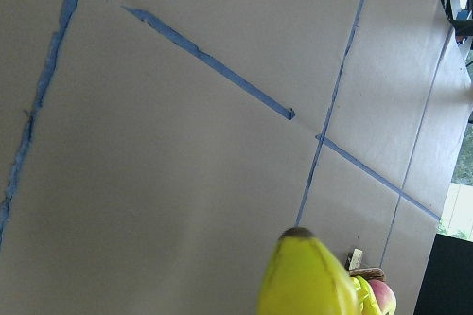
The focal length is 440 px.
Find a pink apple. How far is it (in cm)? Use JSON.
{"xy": [384, 294], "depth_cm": 83.2}
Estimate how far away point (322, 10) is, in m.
0.578
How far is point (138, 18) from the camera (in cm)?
36.3
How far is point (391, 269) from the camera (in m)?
1.052
